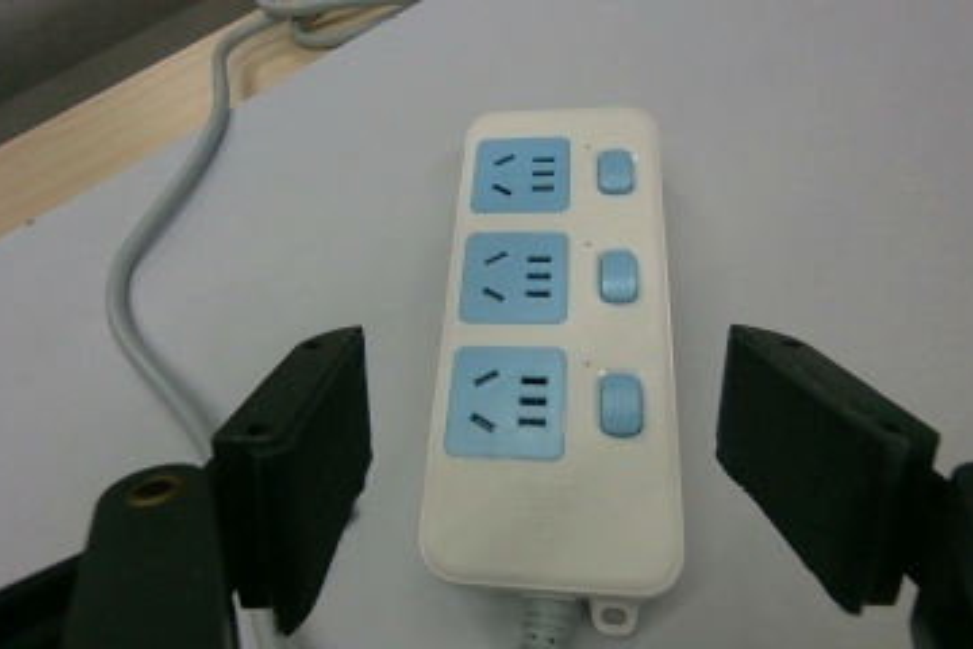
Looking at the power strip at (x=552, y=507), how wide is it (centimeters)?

About 6.9 cm

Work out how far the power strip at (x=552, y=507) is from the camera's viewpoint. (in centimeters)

About 15.8 cm

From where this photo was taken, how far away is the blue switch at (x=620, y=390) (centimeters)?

About 16.8 cm

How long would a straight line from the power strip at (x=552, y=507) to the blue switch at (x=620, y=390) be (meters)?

About 0.038 m

